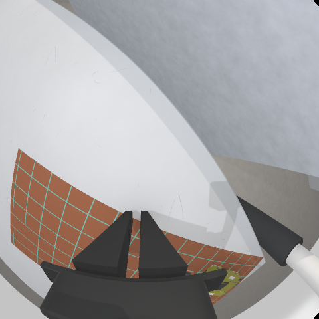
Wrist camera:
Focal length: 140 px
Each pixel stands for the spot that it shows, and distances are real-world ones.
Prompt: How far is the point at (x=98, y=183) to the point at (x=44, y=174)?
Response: Approximately 0.080 m

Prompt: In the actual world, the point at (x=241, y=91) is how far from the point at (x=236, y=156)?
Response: Approximately 0.424 m

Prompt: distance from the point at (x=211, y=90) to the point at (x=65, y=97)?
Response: Approximately 0.540 m

